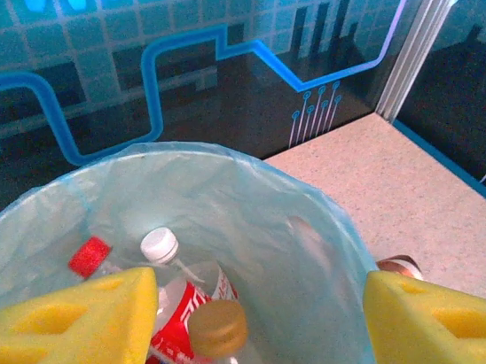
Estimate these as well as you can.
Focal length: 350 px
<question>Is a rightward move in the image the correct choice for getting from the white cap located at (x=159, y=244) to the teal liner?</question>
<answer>yes</answer>
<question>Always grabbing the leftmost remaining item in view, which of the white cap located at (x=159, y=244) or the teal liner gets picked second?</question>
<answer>the teal liner</answer>
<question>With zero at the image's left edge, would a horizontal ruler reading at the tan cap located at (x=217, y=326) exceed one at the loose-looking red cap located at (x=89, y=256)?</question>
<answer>yes</answer>
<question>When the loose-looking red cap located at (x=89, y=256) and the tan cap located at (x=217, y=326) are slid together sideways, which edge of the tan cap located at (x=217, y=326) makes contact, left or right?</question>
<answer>left</answer>
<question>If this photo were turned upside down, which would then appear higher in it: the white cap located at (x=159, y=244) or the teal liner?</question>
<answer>the white cap</answer>
